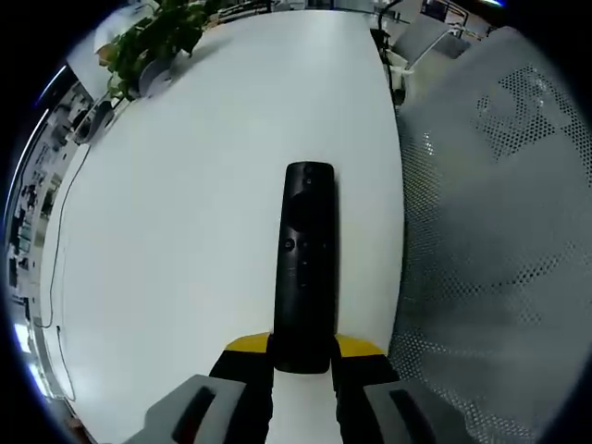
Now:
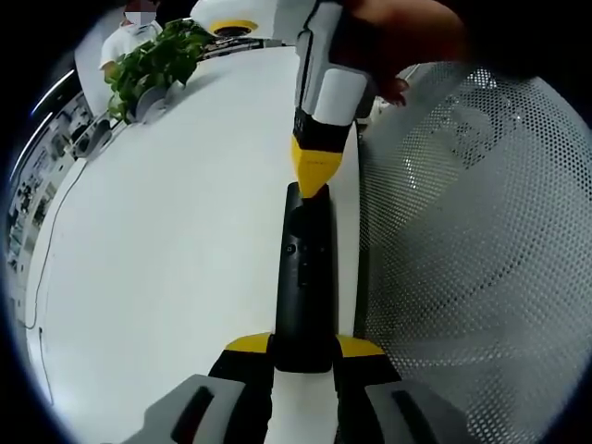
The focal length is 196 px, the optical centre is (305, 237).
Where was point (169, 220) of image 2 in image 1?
[187, 208]
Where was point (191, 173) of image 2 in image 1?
[206, 151]
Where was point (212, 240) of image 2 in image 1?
[240, 229]
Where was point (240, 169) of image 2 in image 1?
[265, 144]
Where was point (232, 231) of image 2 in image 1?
[263, 219]
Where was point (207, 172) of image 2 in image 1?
[225, 149]
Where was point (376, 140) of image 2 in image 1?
[413, 114]
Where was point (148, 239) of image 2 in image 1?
[164, 231]
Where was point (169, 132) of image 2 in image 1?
[176, 108]
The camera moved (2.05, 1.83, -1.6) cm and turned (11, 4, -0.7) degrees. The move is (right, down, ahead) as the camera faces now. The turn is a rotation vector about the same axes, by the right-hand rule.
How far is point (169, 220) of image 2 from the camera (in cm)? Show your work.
Same point in image 1: (187, 208)
Lens distortion: too large to triangulate
Estimated depth: about 16.3 cm
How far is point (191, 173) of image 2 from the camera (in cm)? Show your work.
Same point in image 1: (206, 151)
Lens distortion: too large to triangulate
Estimated depth: about 19.3 cm
